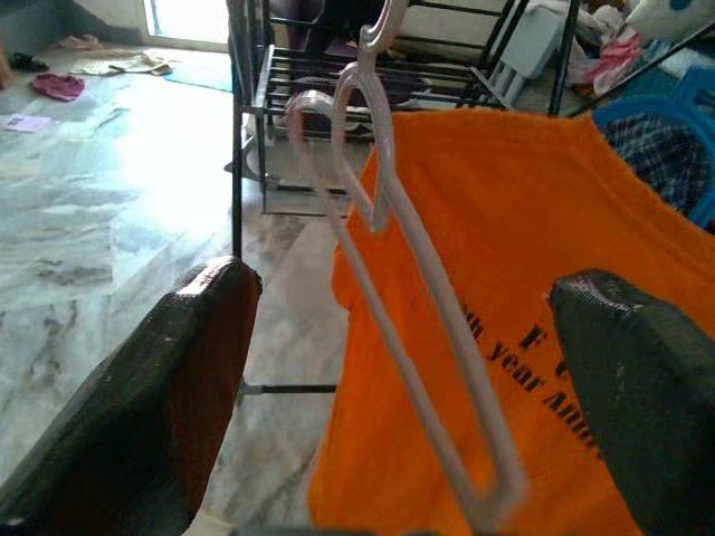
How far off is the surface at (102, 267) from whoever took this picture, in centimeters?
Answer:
Around 113.9 cm.
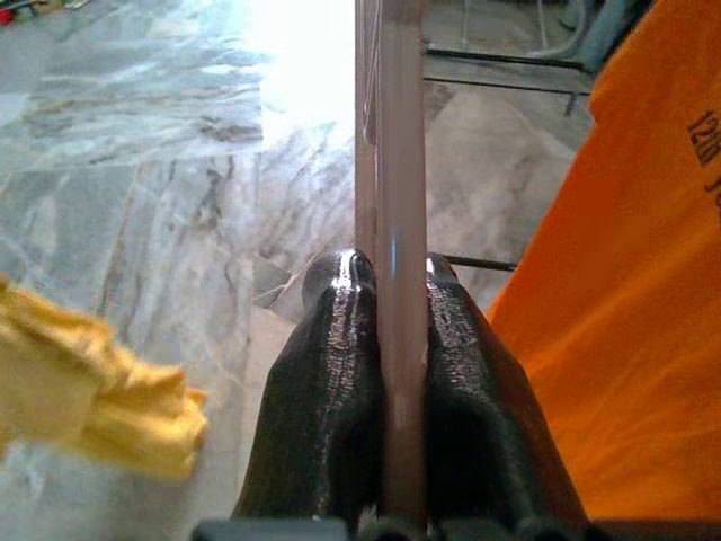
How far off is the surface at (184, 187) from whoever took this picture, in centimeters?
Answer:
Around 108.3 cm.
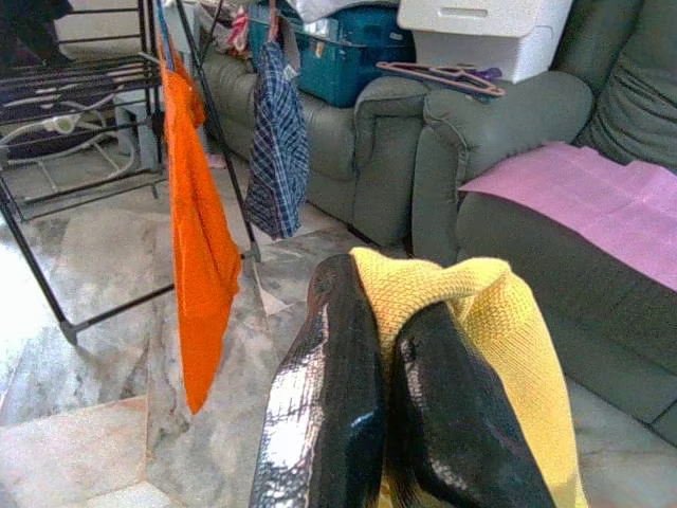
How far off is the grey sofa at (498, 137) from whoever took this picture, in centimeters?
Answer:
Around 103.6 cm.
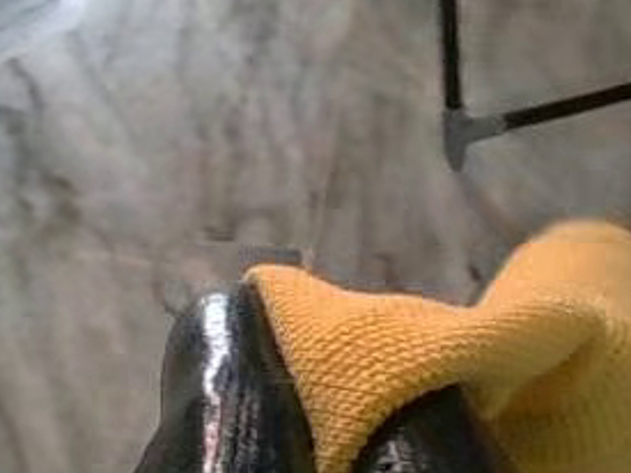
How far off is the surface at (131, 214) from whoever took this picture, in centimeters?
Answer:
Around 90.1 cm.
